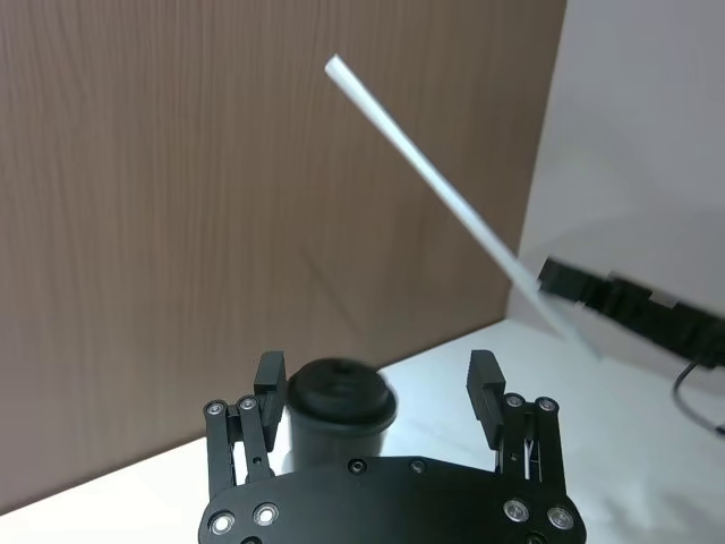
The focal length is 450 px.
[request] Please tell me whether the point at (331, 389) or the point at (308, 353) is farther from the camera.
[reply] the point at (308, 353)
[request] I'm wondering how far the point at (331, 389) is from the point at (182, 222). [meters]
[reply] 0.179 metres
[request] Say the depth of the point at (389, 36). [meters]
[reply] 0.454 metres
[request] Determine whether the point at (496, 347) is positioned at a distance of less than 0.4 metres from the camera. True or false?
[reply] false
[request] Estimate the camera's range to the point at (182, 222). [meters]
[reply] 0.361 metres
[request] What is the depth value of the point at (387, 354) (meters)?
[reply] 0.611 metres
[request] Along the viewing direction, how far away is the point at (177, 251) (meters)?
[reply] 0.365 metres
